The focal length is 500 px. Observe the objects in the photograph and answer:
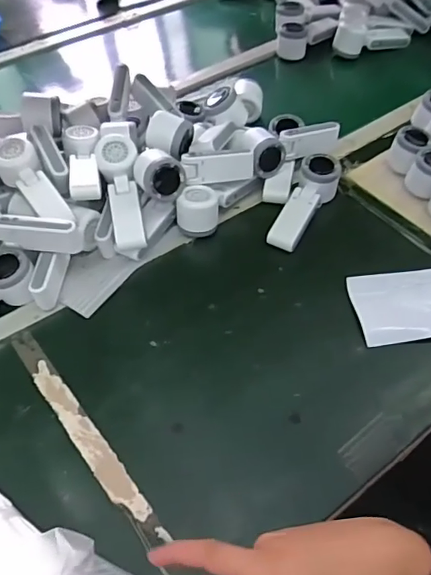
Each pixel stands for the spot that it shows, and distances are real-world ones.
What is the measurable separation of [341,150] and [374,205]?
13.0 cm

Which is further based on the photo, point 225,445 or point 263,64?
point 263,64

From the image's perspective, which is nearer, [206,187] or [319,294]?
[319,294]

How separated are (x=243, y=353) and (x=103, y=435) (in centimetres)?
18.6

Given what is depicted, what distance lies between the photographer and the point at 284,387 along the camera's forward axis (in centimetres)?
57.2

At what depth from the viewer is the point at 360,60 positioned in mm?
1074

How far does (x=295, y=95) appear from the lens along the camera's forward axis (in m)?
1.150

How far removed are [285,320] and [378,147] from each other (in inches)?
14.79

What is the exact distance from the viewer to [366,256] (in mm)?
748

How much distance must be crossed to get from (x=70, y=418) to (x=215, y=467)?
6.80 inches

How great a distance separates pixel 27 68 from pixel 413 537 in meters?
1.922

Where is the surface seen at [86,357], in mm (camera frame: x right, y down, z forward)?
(-154, 85, 611)

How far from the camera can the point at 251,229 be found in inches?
29.30

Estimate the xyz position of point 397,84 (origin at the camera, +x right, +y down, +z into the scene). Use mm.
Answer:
(424, -468, 1190)

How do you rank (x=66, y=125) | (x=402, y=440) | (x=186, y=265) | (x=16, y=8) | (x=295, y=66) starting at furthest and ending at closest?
(x=16, y=8) > (x=295, y=66) > (x=66, y=125) > (x=186, y=265) > (x=402, y=440)

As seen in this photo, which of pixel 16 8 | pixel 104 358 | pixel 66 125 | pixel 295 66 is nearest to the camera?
pixel 104 358

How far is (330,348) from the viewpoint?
60.9 centimetres

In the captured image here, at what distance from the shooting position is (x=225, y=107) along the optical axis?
80.5 cm

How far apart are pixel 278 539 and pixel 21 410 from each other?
36.0 centimetres

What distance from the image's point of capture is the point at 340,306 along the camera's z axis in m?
0.648

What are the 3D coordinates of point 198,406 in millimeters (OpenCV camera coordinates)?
(-19, 135, 557)

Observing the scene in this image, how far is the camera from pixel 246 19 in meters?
1.310

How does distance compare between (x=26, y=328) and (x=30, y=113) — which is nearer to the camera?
(x=26, y=328)
